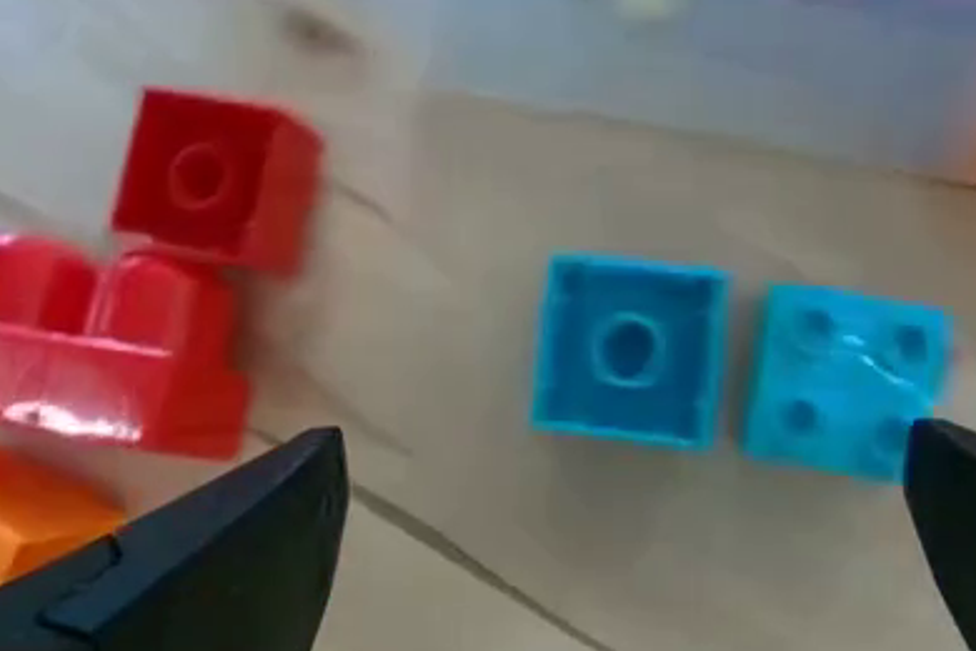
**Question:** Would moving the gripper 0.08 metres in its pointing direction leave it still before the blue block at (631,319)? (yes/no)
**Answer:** No.

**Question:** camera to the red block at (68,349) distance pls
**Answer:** 0.152 metres.

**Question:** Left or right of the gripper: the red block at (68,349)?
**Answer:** Left.

